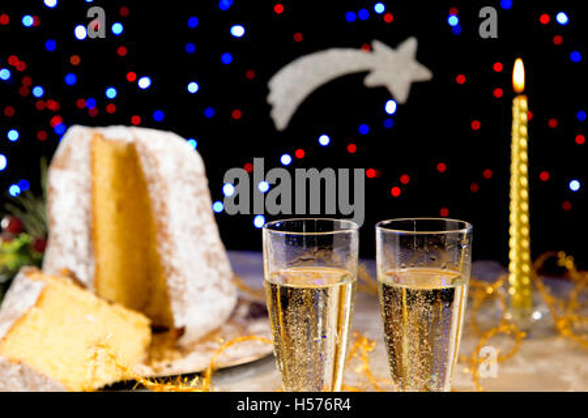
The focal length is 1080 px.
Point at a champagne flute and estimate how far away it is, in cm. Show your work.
Position in the image: (310, 298)
Edges: (310, 218), (311, 391)
Size in pixels = √((311 − 310)² + (391 − 218)²) = 173 px
Actual size ≈ 10.8 cm
Distance = focal length × actual size / size in pixels = 1080 × 10.8 / 173 = 67.4 cm
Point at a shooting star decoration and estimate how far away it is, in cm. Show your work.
Position in the image: (343, 65)
Edges: (269, 90), (416, 60)
Size in pixels = √((416 − 269)² + (90 − 60)²) = 150 px
Actual size ≈ 17.0 cm
Distance = focal length × actual size / size in pixels = 1080 × 17.0 / 150 = 122.4 cm
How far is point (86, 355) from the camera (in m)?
0.867
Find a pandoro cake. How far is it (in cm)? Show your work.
Position in the image: (140, 226)
Edges: (69, 129), (213, 328)
Size in pixels = √((213 − 69)² + (328 − 129)²) = 246 px
Actual size ≈ 22.4 cm
Distance = focal length × actual size / size in pixels = 1080 × 22.4 / 246 = 98.3 cm
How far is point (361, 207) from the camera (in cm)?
127.1
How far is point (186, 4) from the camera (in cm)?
124.2
